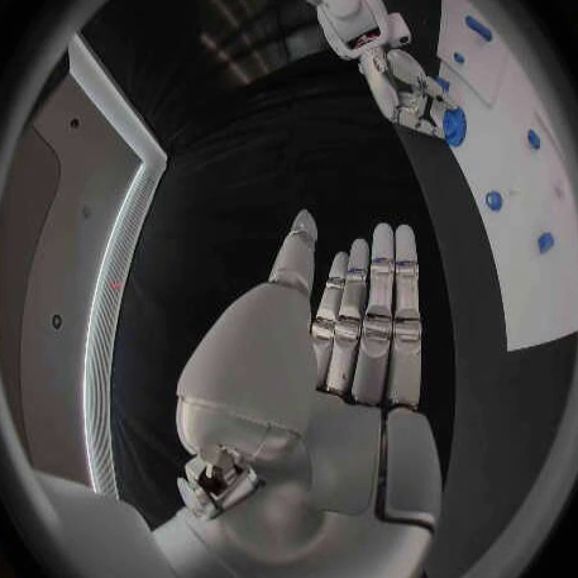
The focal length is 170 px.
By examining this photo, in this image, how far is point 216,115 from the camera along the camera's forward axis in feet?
3.775

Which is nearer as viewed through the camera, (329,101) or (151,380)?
(151,380)

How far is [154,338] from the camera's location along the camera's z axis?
76.2 cm

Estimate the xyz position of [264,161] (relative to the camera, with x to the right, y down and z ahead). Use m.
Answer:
(-0.144, -0.612, 0.924)

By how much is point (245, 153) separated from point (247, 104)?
0.547 m

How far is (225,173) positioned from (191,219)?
12.68 inches

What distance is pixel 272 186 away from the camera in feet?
2.773

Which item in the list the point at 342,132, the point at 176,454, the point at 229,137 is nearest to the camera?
the point at 176,454

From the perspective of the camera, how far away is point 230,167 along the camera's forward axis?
99.6cm

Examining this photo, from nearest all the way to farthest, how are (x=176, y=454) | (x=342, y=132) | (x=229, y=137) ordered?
1. (x=176, y=454)
2. (x=342, y=132)
3. (x=229, y=137)

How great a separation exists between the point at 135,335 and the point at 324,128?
5.099ft

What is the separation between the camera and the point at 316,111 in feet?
3.171

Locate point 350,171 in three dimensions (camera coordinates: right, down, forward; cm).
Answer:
(30.4, -46.5, 74.6)

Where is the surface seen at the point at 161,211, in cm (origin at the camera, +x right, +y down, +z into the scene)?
(-100.5, -48.8, 109.0)

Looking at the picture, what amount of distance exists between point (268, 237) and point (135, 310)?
3.121ft

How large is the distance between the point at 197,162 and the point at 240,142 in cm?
39.9

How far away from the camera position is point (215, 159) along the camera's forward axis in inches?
42.45

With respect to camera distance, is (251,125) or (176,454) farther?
(251,125)

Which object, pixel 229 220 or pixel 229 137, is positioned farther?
pixel 229 137

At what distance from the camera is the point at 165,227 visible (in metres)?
1.010

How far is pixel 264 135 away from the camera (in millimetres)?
1009

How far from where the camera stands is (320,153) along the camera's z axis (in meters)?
0.830

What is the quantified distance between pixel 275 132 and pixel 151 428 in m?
1.610
